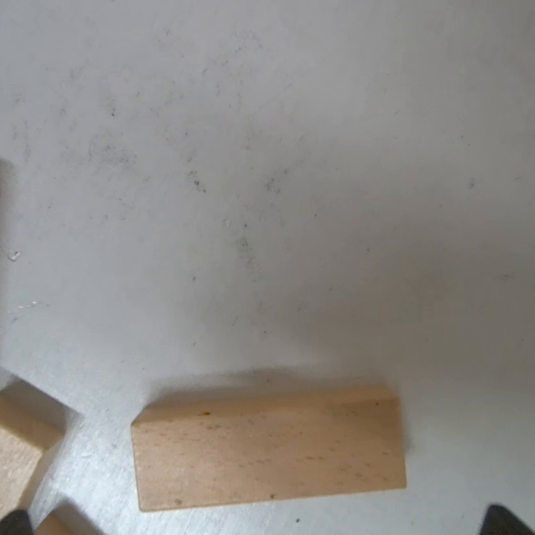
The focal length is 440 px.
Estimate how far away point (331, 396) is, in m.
0.158
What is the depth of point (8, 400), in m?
0.165
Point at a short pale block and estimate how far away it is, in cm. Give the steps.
Location: (266, 446)
Edges: (134, 460), (402, 436)
Span in the image = √((402 − 134)² + (460 − 436)²) = 269 px
Physical span ≈ 9.4 cm
Depth = focal length × physical span / span in the image = 440 × 9.4 / 269 = 15.4 cm
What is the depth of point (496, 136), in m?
0.162
